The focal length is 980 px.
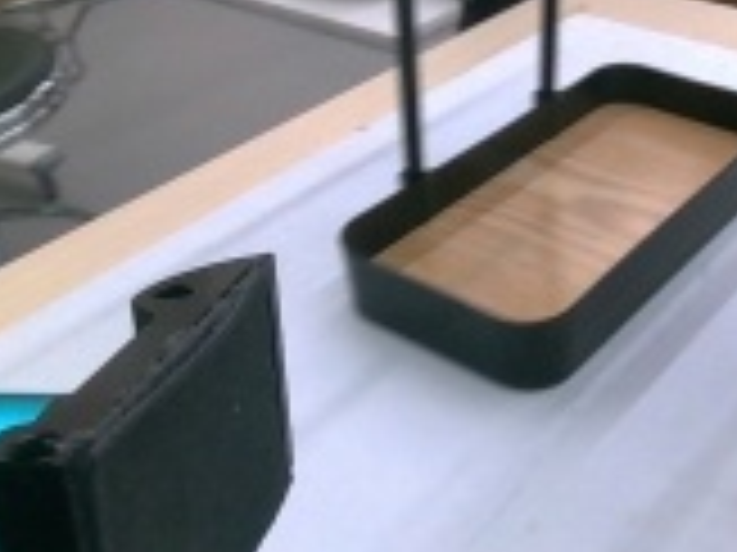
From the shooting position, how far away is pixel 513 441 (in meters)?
0.313

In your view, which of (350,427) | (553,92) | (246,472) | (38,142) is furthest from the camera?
(38,142)

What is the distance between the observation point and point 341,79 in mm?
2086

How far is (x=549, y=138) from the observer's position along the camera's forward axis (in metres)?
0.451

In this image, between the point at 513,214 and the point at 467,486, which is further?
the point at 513,214

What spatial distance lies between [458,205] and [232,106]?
65.82 inches

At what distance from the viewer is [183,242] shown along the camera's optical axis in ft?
1.412

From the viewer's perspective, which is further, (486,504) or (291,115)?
(291,115)

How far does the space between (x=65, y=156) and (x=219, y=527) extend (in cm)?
192.6

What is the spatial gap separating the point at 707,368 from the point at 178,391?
0.940 feet

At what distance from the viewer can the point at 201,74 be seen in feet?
7.144

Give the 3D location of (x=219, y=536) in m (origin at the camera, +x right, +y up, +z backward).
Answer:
(-0.011, -0.020, -0.081)

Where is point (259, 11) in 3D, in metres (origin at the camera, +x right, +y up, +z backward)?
(-0.246, 0.635, -2.439)

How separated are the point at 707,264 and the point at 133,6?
2.349 meters

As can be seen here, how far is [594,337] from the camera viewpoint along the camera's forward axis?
33.6 cm

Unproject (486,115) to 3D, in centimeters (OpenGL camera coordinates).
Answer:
(6.1, 8.2, -49.9)

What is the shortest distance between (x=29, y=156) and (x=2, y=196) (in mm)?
81

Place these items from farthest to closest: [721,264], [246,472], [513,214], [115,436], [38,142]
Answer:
[38,142] → [513,214] → [721,264] → [246,472] → [115,436]

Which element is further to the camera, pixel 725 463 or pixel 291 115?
pixel 291 115

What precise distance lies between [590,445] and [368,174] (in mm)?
197

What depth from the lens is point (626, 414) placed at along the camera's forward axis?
0.316 m

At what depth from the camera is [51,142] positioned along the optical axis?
6.467ft

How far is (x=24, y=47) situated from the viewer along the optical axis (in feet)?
4.051
